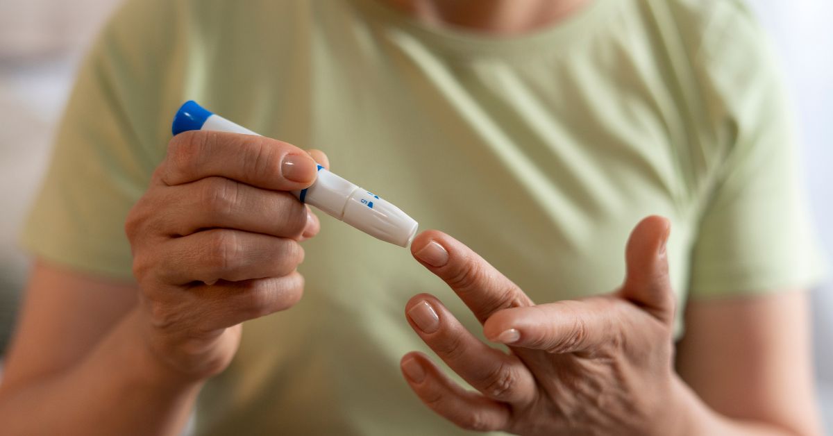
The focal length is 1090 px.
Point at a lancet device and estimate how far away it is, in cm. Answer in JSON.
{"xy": [321, 189], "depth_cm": 41.8}
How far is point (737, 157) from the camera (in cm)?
58.2
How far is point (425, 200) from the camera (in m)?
0.547
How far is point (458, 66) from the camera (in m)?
0.569
